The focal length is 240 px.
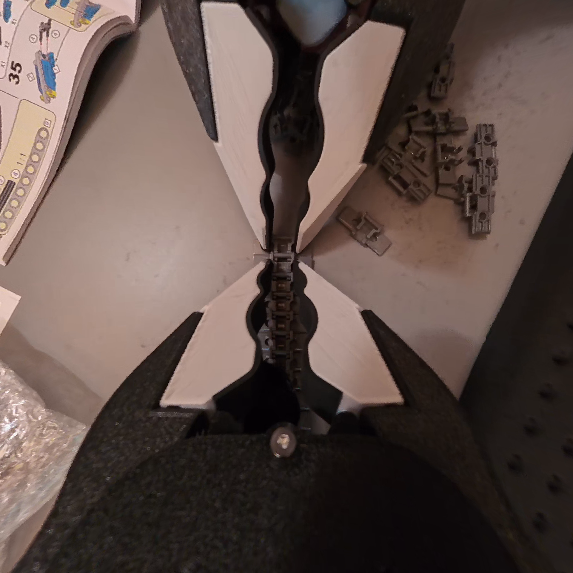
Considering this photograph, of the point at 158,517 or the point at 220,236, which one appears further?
the point at 220,236

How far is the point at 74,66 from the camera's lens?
0.15 meters

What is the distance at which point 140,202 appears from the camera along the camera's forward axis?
0.528 ft

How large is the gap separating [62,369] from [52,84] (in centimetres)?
18.0

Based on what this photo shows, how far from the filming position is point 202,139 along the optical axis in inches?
6.46

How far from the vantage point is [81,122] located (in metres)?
0.16

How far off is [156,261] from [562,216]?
10.34 inches

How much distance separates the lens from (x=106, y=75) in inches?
6.53

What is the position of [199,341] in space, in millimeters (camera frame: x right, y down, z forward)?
(-29, 19, 81)

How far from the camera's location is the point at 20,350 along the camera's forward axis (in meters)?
0.15

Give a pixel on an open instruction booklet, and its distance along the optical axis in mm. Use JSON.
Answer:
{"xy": [40, 124], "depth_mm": 154}

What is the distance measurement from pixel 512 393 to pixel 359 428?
0.14 metres

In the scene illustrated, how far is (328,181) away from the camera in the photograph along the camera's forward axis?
0.362 ft

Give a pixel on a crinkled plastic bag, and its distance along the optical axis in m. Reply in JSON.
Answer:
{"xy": [24, 418], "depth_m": 0.125}

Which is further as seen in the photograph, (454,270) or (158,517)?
(454,270)

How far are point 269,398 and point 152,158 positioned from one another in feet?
0.57

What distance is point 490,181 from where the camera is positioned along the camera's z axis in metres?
0.15

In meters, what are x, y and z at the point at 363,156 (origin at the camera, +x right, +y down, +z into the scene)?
(0.032, -0.055, 0.101)

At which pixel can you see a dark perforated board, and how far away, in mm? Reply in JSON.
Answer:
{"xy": [542, 403], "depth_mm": 136}

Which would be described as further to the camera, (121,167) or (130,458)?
(121,167)

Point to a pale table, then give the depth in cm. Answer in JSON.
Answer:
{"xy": [155, 248], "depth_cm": 15.9}
